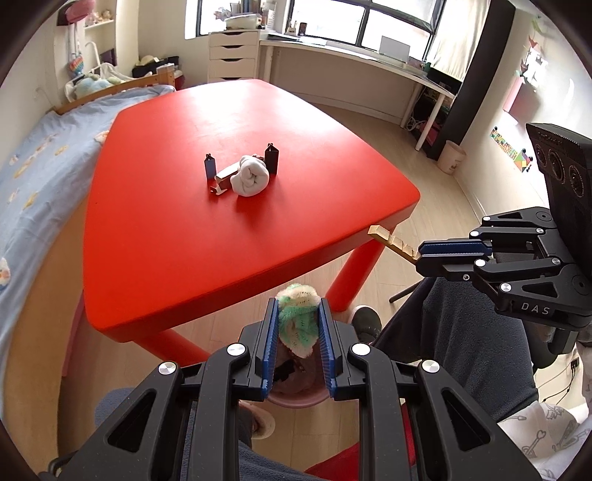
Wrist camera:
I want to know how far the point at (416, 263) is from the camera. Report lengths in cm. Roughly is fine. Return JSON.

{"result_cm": 15}

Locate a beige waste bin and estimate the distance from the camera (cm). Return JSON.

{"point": [451, 157], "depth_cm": 135}

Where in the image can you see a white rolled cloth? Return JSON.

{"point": [249, 180]}

